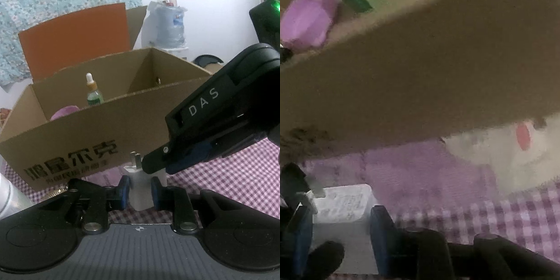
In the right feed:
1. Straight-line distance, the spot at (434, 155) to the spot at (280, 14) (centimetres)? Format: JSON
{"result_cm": 28.4}
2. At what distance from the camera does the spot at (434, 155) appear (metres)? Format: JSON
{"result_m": 0.212}
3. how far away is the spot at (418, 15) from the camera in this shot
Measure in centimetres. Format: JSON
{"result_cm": 10.6}
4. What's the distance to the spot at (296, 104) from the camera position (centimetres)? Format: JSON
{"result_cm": 16.8}
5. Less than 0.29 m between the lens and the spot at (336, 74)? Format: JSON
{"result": true}
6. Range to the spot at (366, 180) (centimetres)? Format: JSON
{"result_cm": 23.2}
